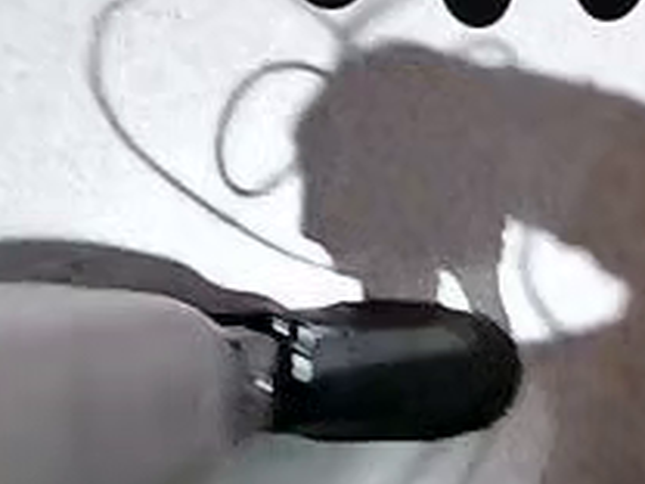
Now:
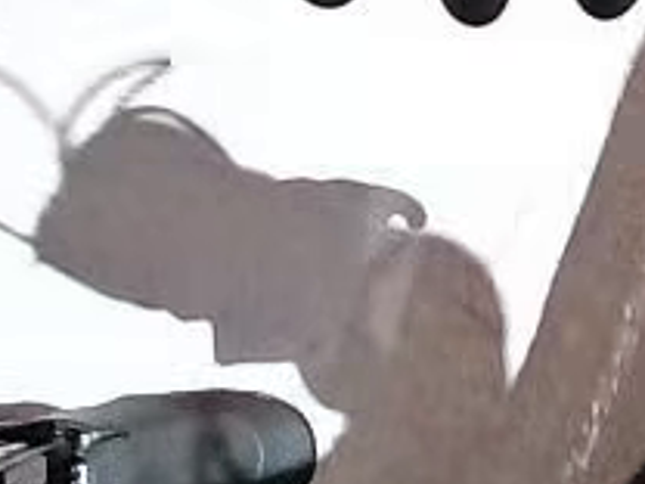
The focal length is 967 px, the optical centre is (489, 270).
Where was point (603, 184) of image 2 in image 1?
out of view
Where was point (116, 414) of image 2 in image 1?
[332, 316]
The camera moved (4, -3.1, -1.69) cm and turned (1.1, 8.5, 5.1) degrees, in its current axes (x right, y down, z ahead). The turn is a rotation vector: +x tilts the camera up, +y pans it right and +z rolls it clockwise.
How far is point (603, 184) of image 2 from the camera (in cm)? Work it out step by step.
In image 1: out of view, so can't triangulate
Depth ~ 57.9 cm
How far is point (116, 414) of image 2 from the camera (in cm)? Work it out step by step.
In image 1: (332, 316)
Lens distortion: small
Corrected for the turn = (332, 316) rotated by (-1.1, -8.5, -5.1) degrees = (186, 357)
Parallax in x = 186 - 116 = 70 px
Pixels from centre = 186 - 489 = -303 px
Depth = (focal length * move right - pixels from centre * move ahead) / parallax = (967 * 4 - (-303) * (-1.69)) / 70 = (3868 - 512.07) / 70 = 3355.93 / 70 = 47.9 cm
